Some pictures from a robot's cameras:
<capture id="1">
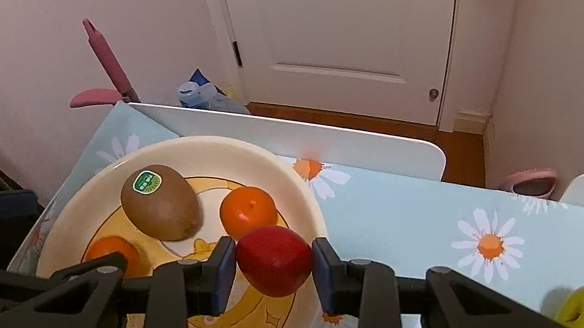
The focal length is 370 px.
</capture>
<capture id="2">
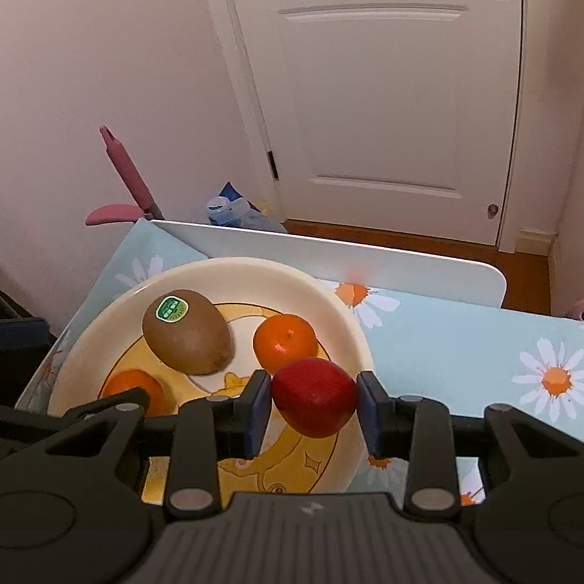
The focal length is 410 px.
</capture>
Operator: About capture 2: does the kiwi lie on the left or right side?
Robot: Left.
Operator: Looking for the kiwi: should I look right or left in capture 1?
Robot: Left.
